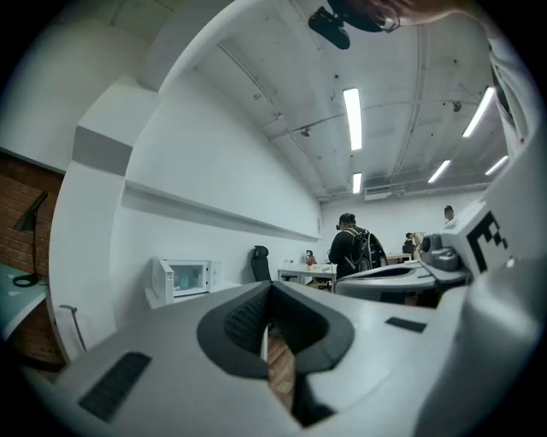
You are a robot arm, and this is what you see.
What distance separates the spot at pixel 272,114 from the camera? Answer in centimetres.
I'd estimate 165.8 cm.

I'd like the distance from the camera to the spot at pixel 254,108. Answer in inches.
About 61.6 in from the camera.

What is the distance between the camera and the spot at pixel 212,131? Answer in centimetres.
It's about 110.6 cm away.

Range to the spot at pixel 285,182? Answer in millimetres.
2498 mm.

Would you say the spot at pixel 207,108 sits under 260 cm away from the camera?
Yep.

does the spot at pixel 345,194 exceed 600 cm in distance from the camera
Nope.

